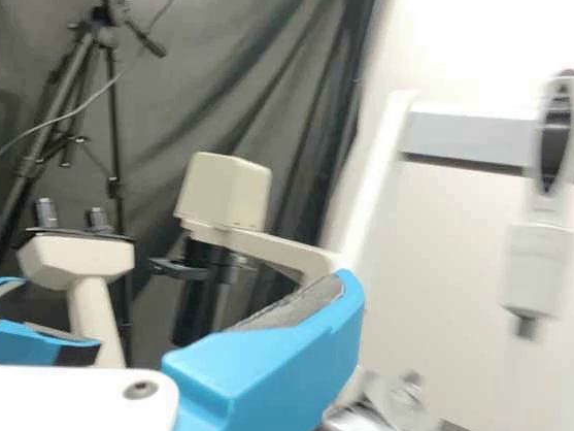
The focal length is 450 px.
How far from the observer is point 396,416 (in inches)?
13.41

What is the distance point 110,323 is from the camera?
0.55m

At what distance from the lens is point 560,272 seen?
0.908 feet

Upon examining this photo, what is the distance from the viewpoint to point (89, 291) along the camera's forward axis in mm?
556

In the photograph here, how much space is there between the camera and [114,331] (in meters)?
0.55

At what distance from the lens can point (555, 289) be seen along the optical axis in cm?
27.7

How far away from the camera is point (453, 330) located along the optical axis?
1052mm

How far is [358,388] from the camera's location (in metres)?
0.35
